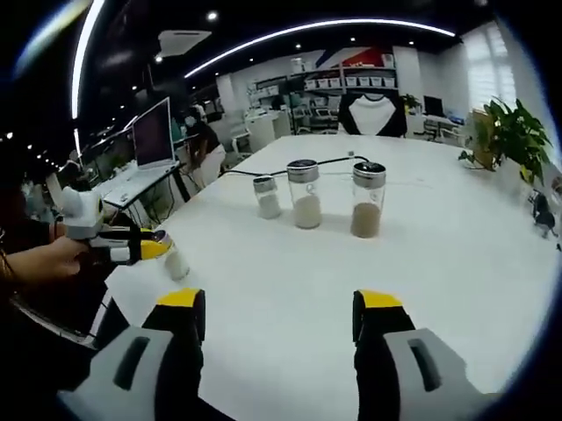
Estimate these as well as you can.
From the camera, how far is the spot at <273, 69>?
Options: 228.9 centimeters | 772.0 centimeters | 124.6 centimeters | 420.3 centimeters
420.3 centimeters
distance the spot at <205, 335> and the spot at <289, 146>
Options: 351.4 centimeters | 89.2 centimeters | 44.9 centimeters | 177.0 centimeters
89.2 centimeters
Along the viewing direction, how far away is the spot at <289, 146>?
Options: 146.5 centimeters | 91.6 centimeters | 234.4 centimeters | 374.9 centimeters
91.6 centimeters
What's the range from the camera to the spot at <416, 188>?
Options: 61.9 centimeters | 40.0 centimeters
40.0 centimeters
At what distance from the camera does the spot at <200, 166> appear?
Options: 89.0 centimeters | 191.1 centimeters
191.1 centimeters
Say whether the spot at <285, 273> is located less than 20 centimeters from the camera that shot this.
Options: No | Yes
No
